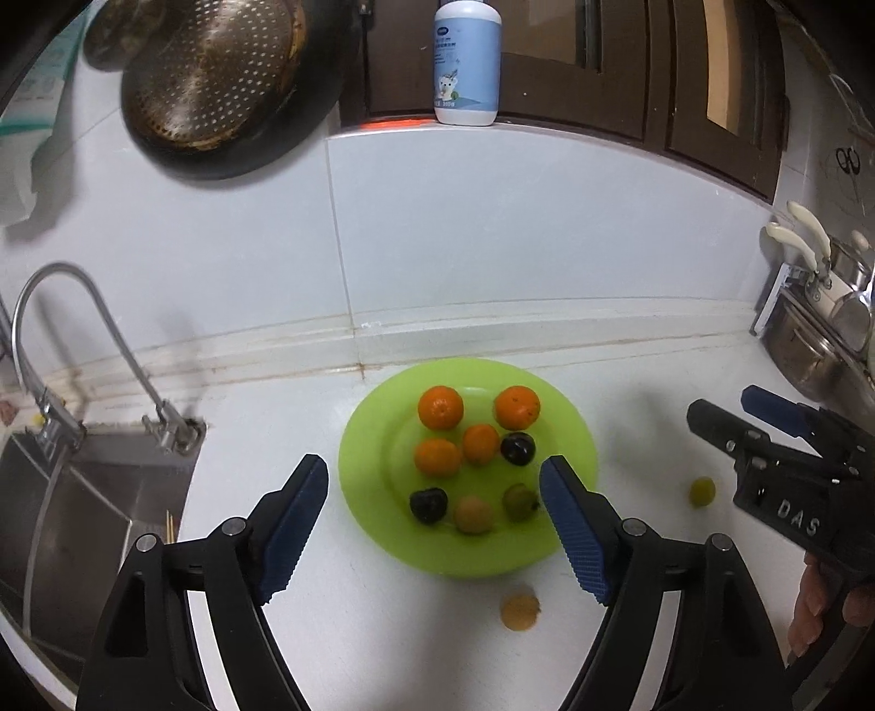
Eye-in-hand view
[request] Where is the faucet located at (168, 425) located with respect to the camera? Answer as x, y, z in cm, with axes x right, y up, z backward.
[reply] [-28.6, -5.9, -27.6]
